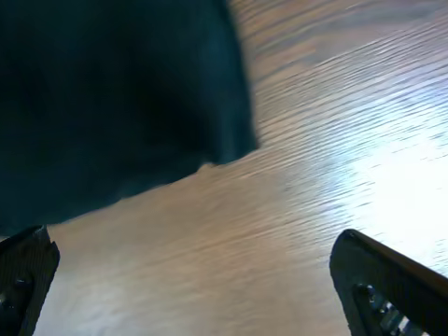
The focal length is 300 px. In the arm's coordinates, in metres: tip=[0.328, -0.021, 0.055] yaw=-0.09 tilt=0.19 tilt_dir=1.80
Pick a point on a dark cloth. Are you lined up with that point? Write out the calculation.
Dark cloth: at (75, 99)
Spot straight below the gripper: (201, 201)
Error right in the image: about -0.062 m
Error up in the image: about 0.053 m
Image right, in the arm's axes = (cos(yaw), sin(yaw)) = (cos(-0.09), sin(-0.09)) = (0.996, -0.090)
Image up, in the arm's axes = (-sin(yaw), cos(yaw)) = (0.090, 0.996)
Move = error right * image right + error up * image up = -0.062 * (0.996, -0.090) + 0.053 * (0.090, 0.996) = (-0.057, 0.058) m
Target = tip + move = (0.328, -0.021) + (-0.057, 0.058) = (0.271, 0.037) m
Distance to move = sqrt((-0.057)^2 + 0.058^2) = 0.081 m
Lined up (within 0.02 m)? 0.081 >= 0.02, so no
